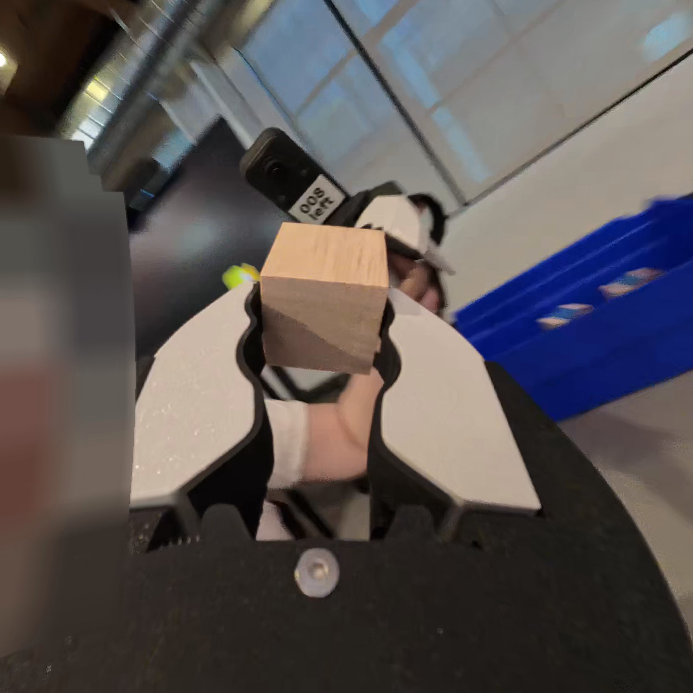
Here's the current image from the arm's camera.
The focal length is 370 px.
From the camera, how far is pixel (631, 276) (feet)? Number only. 1.5
Quick check: how far is pixel (342, 24) from pixel (532, 585) (feet)? Number only. 10.7
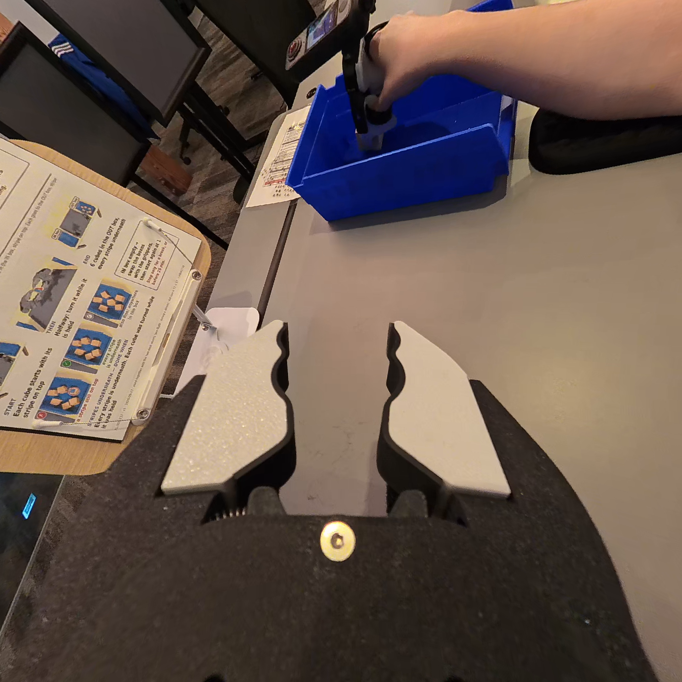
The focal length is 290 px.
From the camera, how far is pixel (10, 215) (feet)? Number only. 1.0
Quick check: how far is pixel (544, 105) from pixel (397, 435) (feet)? Number only. 1.5
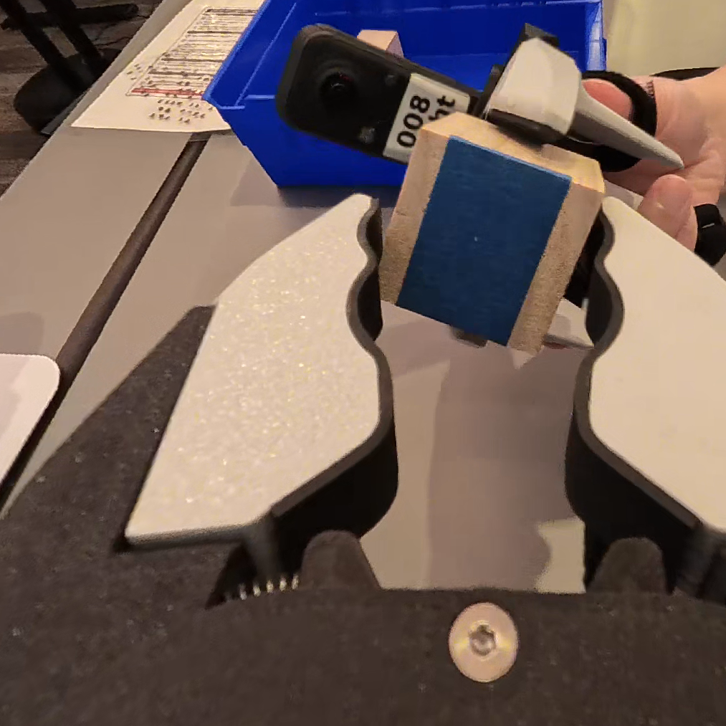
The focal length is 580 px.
From the camera, how far is pixel (251, 33) (feet)? Number only. 1.5
Quick check: how far is pixel (591, 114) from pixel (691, 127) (feet)? Number only. 0.4
